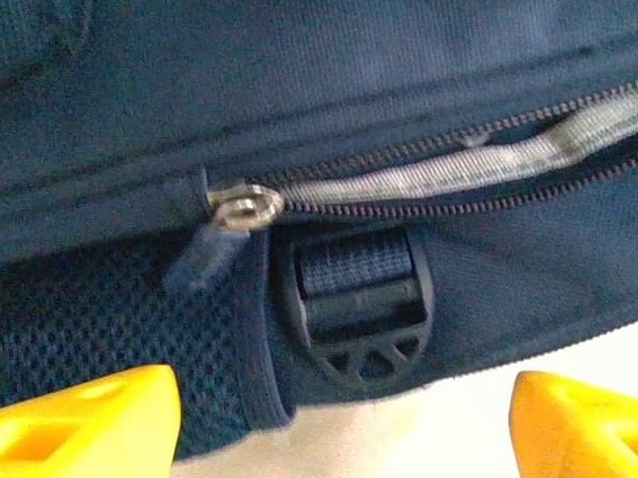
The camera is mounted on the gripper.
Measure the gap from the fingertips to the black strap buckle at (359, 309). Report lengths in inches. Reply in plain English. Answer: Distance from the claw tips to the black strap buckle at (359, 309) is estimated at 0.9 inches.
How far across, left or right, is the bag at (362, 87) from the jaws? Report lengths in inches. Reply in plain English. Answer: Compared with the fingertips, the bag at (362, 87) sits off to the side by 0.1 inches to the right.
In the image, to point at the bag at (362, 87), up or down for the end effector? Reply in plain English. Answer: To line up on the bag at (362, 87), the camera view shows the gripper should go up.
How far back from the lens is the bag at (362, 87)? Report lengths in inches. Reply in plain English. Answer: The estimated depth of the bag at (362, 87) from the camera is 3.3 inches.
